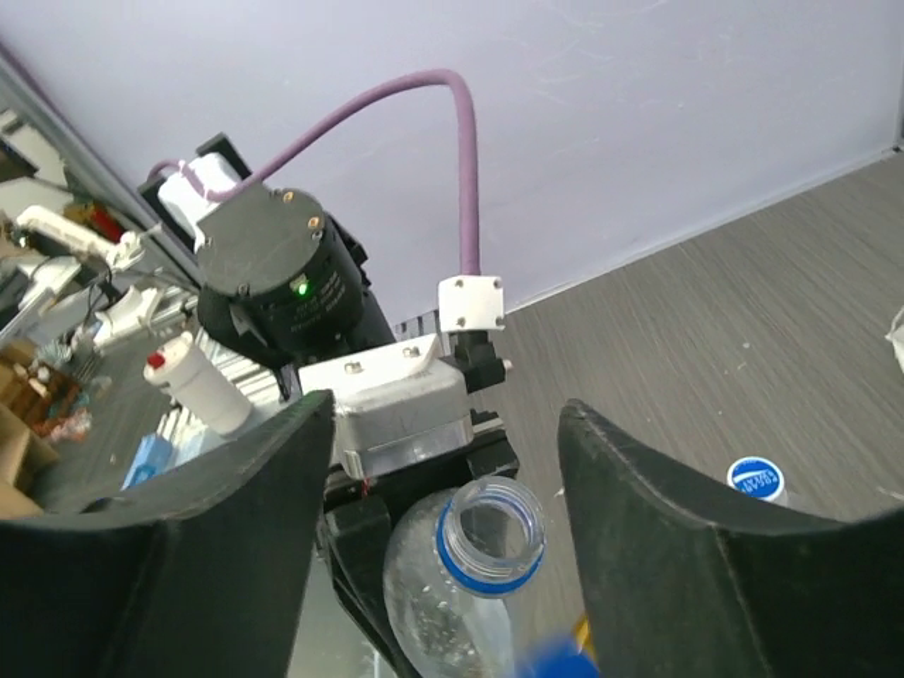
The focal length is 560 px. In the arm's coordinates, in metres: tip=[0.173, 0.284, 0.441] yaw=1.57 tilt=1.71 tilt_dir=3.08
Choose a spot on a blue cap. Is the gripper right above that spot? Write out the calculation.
Blue cap: at (754, 476)
Where the gripper would land: (485, 471)
Offset right in the image ≈ 0.103 m
Offset up in the image ≈ 0.083 m
Image right, in the arm's axes = (cos(yaw), sin(yaw)) = (cos(1.57), sin(1.57)) = (0.001, 1.000)
Image up, in the arm's axes = (-sin(yaw), cos(yaw)) = (-1.000, 0.001)
Move = offset right · image right + offset up · image up = 0.103 · (0.001, 1.000) + 0.083 · (-1.000, 0.001) = (-0.083, 0.103) m
Target = tip + move = (0.173, 0.284) + (-0.083, 0.103) = (0.090, 0.387) m
Distance to move = √((-0.083)² + 0.103²) = 0.132 m
Lined up (within 0.02 m)? 0.132 ≥ 0.02, so no
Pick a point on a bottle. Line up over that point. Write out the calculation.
Bottle: at (466, 550)
Where the gripper would land: (485, 471)
Offset right in the image ≈ -0.008 m
Offset up in the image ≈ -0.022 m
Image right, in the arm's axes = (cos(yaw), sin(yaw)) = (cos(1.57), sin(1.57)) = (0.001, 1.000)
Image up, in the arm's axes = (-sin(yaw), cos(yaw)) = (-1.000, 0.001)
Move = offset right · image right + offset up · image up = -0.008 · (0.001, 1.000) + (-0.022) · (-1.000, 0.001) = (0.022, -0.008) m
Target = tip + move = (0.173, 0.284) + (0.022, -0.008) = (0.195, 0.276) m
Distance to move = √(0.022² + (-0.008)²) = 0.023 m
Lined up before moving (within 0.02 m)? 0.023 ≥ 0.02, so no
